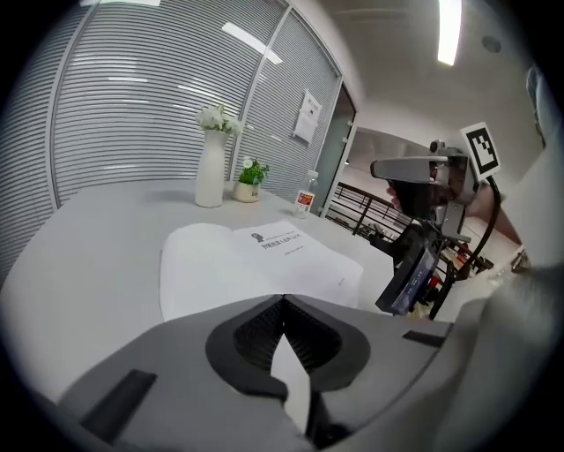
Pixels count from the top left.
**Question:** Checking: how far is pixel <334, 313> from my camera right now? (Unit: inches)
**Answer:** About 2.7 in from the camera.

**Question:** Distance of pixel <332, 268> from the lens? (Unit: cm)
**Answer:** Somewhere near 25.8 cm.

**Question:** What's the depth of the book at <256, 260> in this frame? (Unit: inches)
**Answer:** It's roughly 9.1 in from the lens.

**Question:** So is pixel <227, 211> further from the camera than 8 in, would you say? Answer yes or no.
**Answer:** Yes.

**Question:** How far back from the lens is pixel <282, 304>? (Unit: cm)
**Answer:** Approximately 10.3 cm.

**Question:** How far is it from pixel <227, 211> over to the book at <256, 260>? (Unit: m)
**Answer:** roughly 0.256 m

